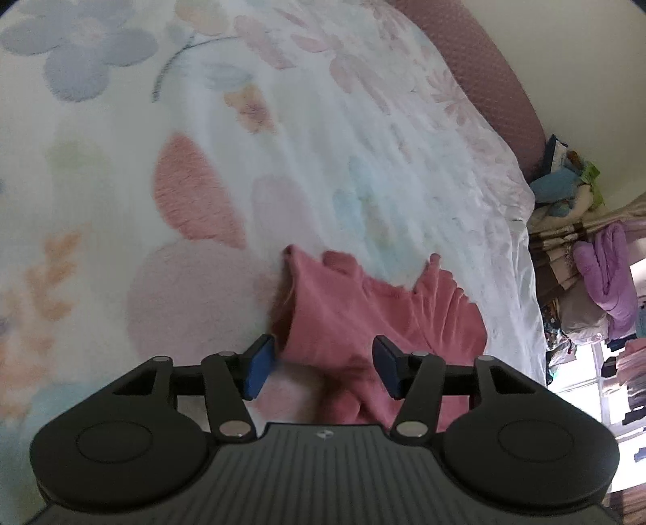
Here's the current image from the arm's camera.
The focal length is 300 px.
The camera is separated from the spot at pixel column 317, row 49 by 45.2cm.
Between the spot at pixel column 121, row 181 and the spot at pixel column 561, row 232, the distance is 208.3cm.
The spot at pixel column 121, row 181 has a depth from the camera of 14.6cm.
